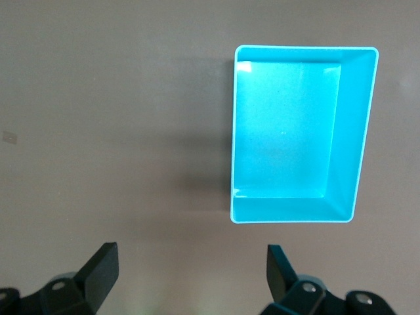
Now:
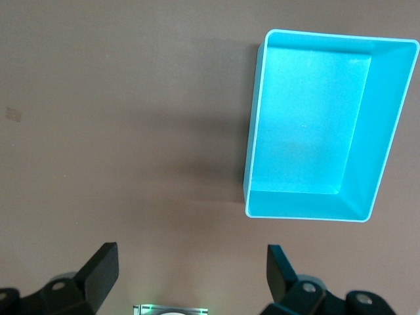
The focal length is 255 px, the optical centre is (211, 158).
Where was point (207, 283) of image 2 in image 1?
[202, 293]
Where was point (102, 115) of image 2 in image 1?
[92, 134]
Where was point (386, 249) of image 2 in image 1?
[377, 251]
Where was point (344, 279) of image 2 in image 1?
[339, 284]
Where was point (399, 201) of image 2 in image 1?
[385, 202]
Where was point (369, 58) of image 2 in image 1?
[339, 66]
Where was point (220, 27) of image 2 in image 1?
[197, 46]
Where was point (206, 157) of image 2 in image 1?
[192, 168]
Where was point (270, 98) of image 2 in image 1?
[249, 108]
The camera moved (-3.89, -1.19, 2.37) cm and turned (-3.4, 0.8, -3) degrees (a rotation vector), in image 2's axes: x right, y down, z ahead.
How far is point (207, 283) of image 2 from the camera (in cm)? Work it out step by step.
In image 1: (202, 293)
Lens distortion: small
Corrected for the turn = (202, 293) rotated by (3.4, -0.8, 3) degrees = (192, 274)
Parallax in x = 192 - 207 = -15 px
Pixels from centre = 192 - 211 = -19 px
Depth = (focal length × move right - pixels from centre × move ahead) / parallax = (255 × (-3.89) - (-19) × 2.37) / (-15) = (-991.95 - (-45.03)) / (-15) = -946.92 / (-15) = 63.1 cm
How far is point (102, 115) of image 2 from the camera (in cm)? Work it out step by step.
In image 1: (92, 134)
Lens distortion: small
Corrected for the turn = (92, 134) rotated by (3.4, -0.8, 3) degrees = (88, 112)
Parallax in x = 88 - 102 = -14 px
Pixels from centre = 88 - 211 = -123 px
Depth = (focal length × move right - pixels from centre × move ahead) / parallax = (255 × (-3.89) - (-123) × 2.37) / (-14) = (-991.95 - (-291.51)) / (-14) = -700.44 / (-14) = 50.0 cm
